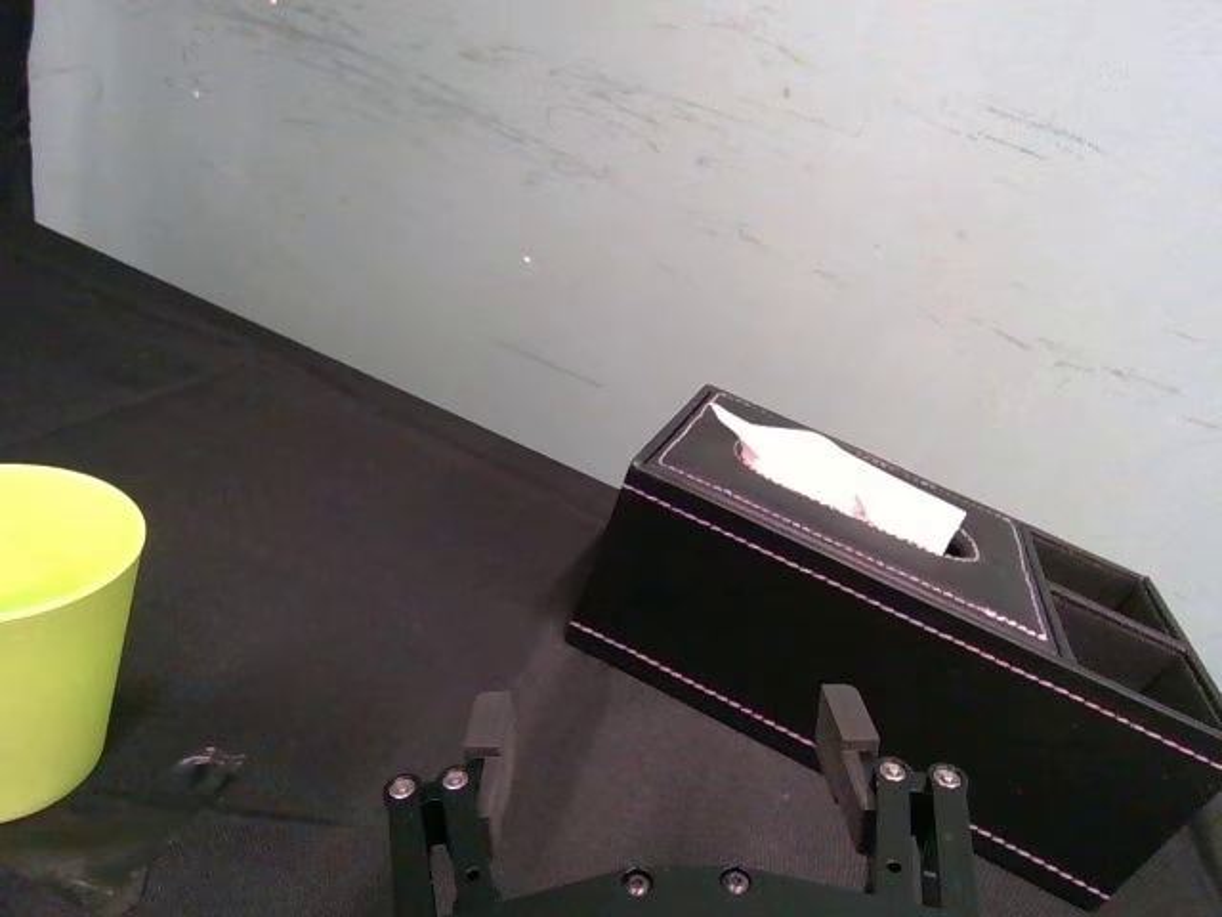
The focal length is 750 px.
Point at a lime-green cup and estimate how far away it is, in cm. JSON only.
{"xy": [69, 526], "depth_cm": 21.2}
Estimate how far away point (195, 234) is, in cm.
83.1
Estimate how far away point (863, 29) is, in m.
0.560
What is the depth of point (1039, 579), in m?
0.316
